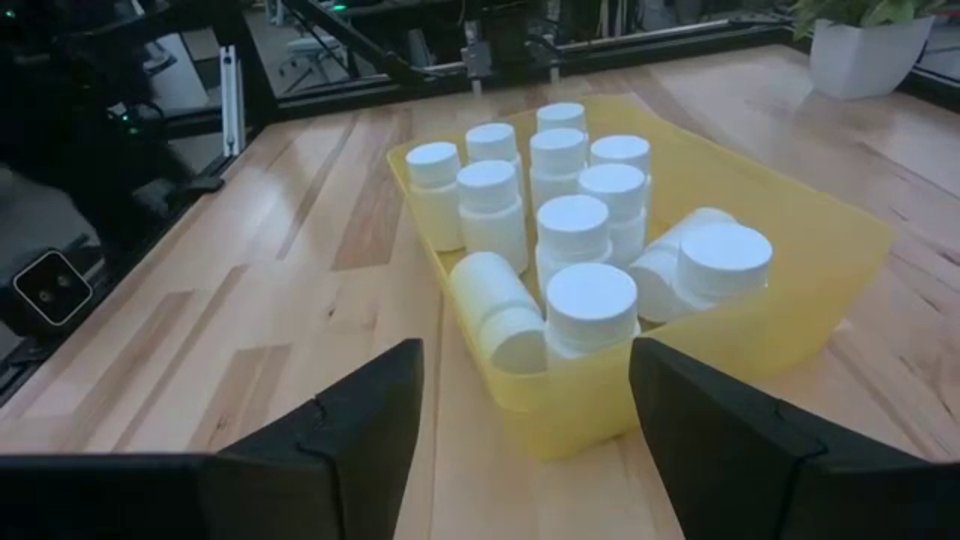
Estimate the left/right move needed to align the gripper with the cap located at (431, 158). Reply in plain English.
Answer: It's 5cm to the left.
Need to align with the yellow basket located at (567, 404): what's my horizontal and vertical correction? Reply in plain English.
Answer: Roughly 2cm to the right and 6cm down.
Along the gripper's pointing direction, how far is the fingertip plane from the cap located at (431, 158)? Reply in plain English.
Answer: 24cm.
